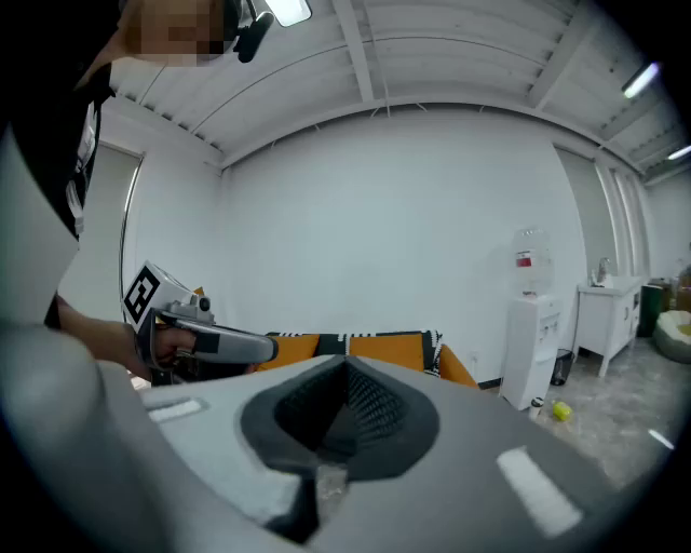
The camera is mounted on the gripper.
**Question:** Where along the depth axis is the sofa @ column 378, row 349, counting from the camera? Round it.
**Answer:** 113 centimeters

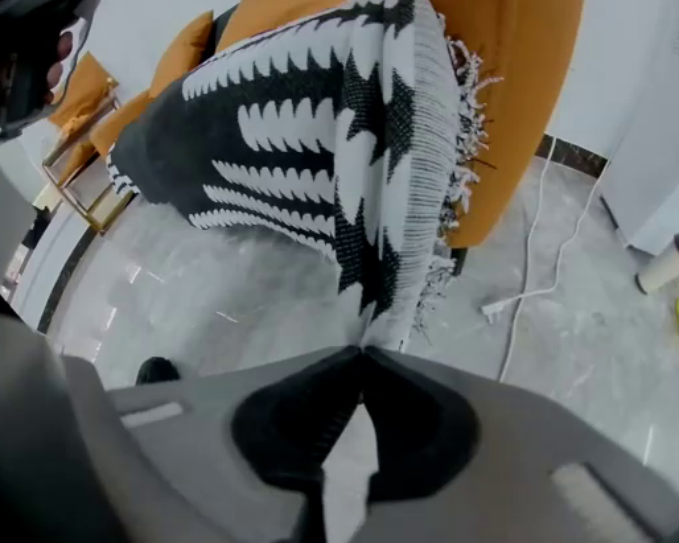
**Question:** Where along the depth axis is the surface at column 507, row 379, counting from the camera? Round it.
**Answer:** 24 centimeters

